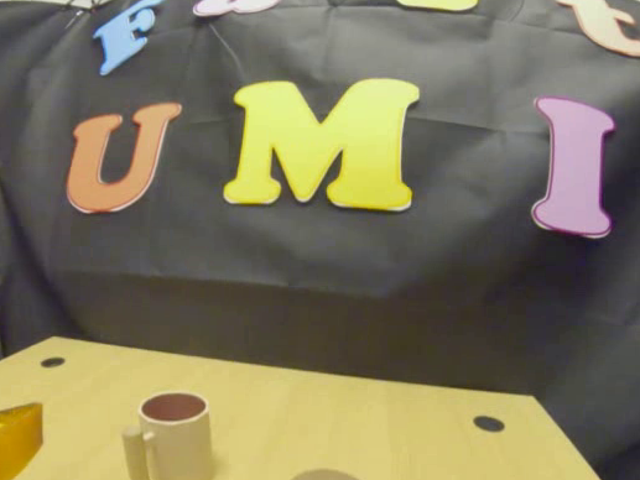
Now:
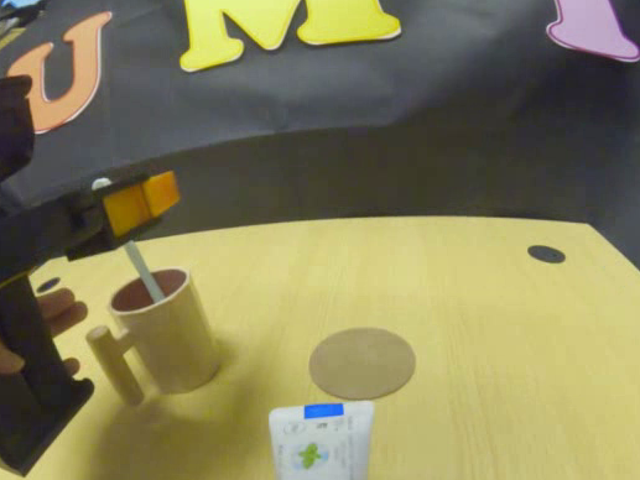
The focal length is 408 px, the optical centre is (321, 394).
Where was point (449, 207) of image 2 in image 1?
[418, 374]
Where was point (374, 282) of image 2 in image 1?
[343, 434]
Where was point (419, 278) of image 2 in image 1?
[380, 435]
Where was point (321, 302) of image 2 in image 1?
[298, 444]
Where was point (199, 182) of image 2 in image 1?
[218, 315]
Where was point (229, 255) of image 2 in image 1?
[233, 388]
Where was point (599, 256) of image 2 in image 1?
[535, 427]
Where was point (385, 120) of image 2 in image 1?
[381, 292]
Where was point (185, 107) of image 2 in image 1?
[217, 237]
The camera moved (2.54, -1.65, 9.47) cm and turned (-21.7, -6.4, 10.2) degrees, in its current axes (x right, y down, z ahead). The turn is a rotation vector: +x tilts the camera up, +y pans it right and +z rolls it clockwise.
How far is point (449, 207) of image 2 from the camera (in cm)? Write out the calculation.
Match in image 1: (418, 374)
Lens distortion: too large to triangulate
Depth ≈ 56.3 cm
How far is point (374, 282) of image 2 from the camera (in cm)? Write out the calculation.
Match in image 1: (343, 434)
Lens distortion: too large to triangulate
Depth ≈ 44.7 cm
